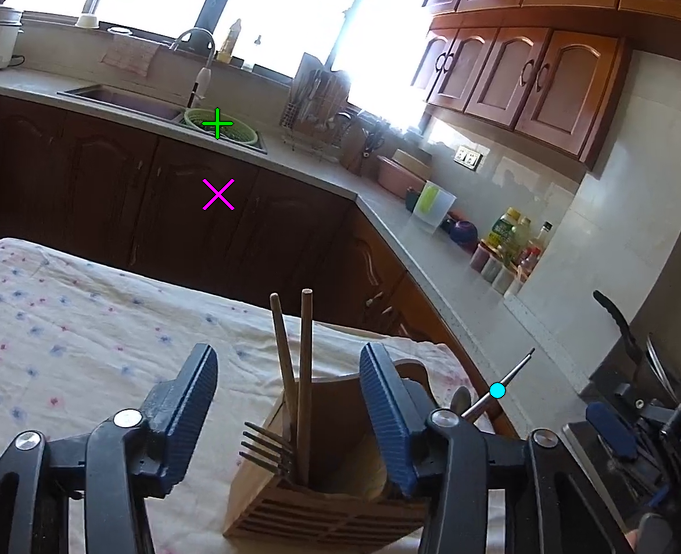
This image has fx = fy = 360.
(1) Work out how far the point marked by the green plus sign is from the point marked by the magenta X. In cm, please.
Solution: My estimate is 32.0 cm.
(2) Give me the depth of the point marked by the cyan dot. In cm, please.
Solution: Roughly 25.2 cm from the viewpoint.
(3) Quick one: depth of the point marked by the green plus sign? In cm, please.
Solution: Around 121.8 cm.
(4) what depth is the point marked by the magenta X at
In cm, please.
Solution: Estimated at 113.6 cm.
